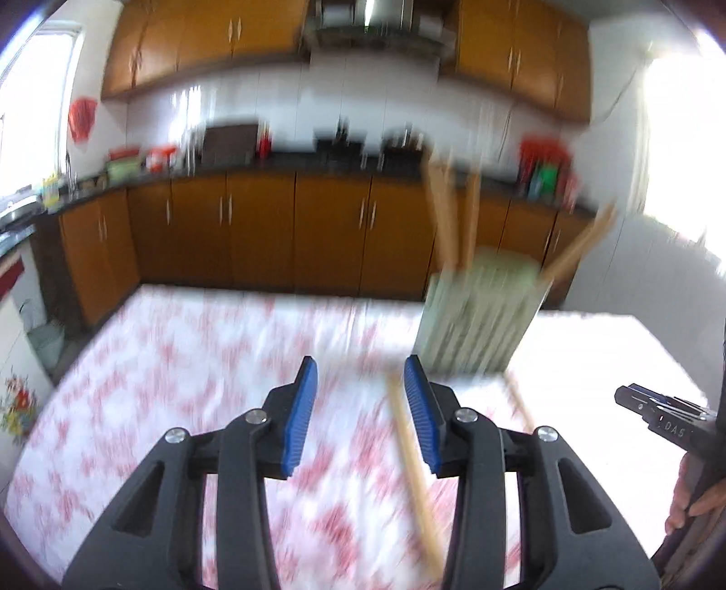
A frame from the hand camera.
[request] How far are the pale green slotted utensil holder @ (477, 313) and the surface at (545, 220) from each other in centimeters? Format: JSON
[reply] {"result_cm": 156}
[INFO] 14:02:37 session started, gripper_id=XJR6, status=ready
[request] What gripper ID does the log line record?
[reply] The log line records the gripper ID as XJR6.
[request] Need to know the nearer one: the pale green slotted utensil holder @ (477, 313) or the loose chopstick @ (415, 481). Format: JSON
[reply] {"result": "loose chopstick"}
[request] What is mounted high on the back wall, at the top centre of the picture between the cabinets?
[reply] A range hood
[request] Which has the larger depth value, the surface at (544, 195) or the surface at (280, 410)? Format: JSON
[reply] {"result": "surface at (544, 195)"}
[request] Which is closer to the camera if you compare the surface at (236, 222) and the surface at (276, 472)? Format: JSON
[reply] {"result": "surface at (276, 472)"}
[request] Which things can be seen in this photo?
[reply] There are wooden sticks, a pale green holder, a patterned tabletop, brown cabinets, a dark countertop, a range hood, and a second gripper held by a hand.
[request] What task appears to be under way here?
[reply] Someone seems to be using hand-held grippers to put wooden sticks into a pale green holder.
